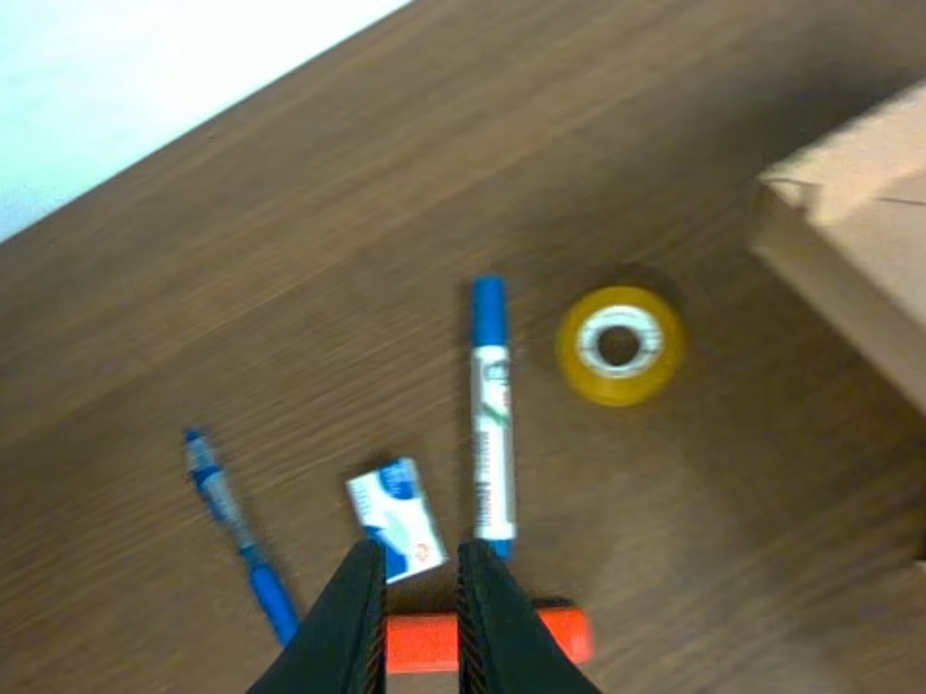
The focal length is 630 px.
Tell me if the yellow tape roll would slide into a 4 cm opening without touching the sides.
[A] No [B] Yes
[A]
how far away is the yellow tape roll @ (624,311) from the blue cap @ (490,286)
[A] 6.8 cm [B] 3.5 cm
[A]
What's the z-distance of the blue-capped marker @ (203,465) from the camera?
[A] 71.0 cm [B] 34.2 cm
[B]
